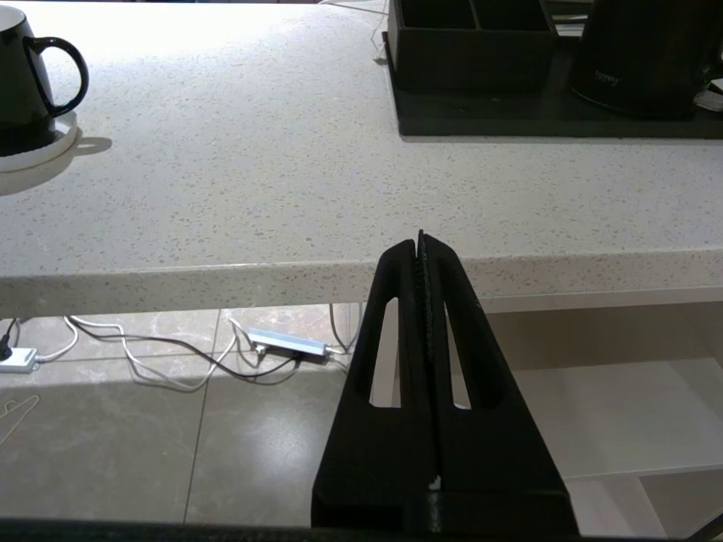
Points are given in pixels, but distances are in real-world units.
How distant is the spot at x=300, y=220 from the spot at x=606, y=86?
Looks like 34.7 cm.
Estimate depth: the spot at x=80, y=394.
That's 124.5 cm.
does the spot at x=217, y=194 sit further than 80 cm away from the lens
no
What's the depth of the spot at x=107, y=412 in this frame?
Estimated at 121.3 cm.
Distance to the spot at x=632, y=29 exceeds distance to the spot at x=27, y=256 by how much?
11.6 cm more distance.
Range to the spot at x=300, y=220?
Around 34.1 cm.
